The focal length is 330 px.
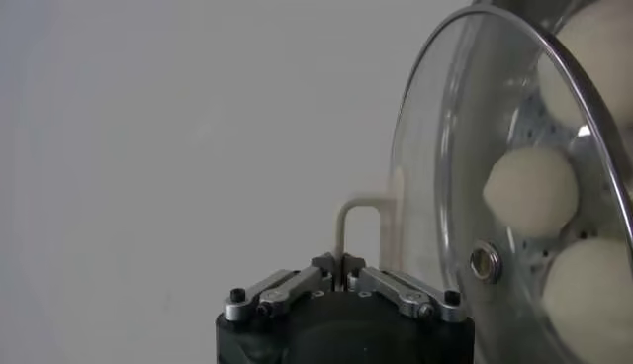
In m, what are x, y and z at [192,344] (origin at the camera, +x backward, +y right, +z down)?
(-0.560, -0.218, 0.279)

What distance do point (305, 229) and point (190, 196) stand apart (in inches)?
7.94

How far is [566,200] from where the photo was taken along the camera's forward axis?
23.6cm

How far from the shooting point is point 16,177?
547 mm

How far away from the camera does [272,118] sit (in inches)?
21.43

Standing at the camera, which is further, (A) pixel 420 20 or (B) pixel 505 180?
(A) pixel 420 20

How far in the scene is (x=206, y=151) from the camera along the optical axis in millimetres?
545

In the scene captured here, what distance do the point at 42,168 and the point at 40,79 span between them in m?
0.149

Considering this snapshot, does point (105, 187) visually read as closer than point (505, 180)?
No

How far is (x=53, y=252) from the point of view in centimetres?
55.7

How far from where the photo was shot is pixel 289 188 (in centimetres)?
54.7

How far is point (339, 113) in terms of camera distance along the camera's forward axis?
1.793 ft

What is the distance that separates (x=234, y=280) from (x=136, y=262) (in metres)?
0.172

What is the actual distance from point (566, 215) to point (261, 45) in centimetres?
48.4

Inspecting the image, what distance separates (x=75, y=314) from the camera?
1.842 feet

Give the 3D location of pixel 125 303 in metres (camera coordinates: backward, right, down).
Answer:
(-0.558, -0.334, 0.207)
